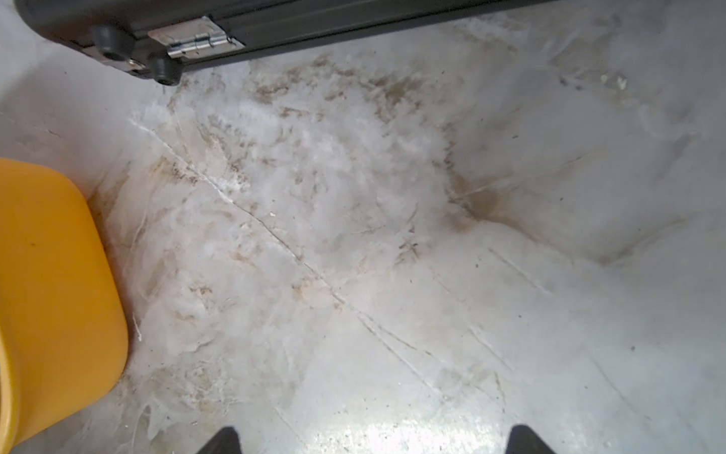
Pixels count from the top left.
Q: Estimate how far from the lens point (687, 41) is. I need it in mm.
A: 120
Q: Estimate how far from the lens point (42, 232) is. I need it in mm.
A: 189
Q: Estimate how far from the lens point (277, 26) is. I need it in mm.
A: 147
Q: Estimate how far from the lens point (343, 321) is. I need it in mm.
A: 167
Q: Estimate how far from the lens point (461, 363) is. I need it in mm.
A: 148
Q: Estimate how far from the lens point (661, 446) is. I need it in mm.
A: 122
